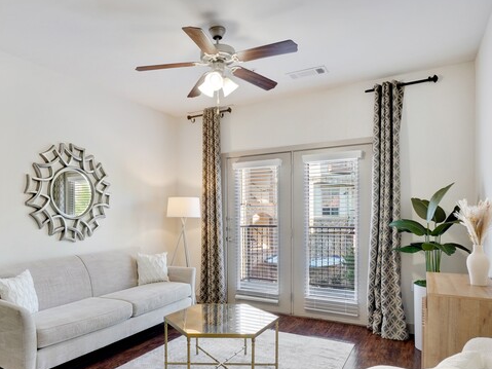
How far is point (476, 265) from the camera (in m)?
2.354
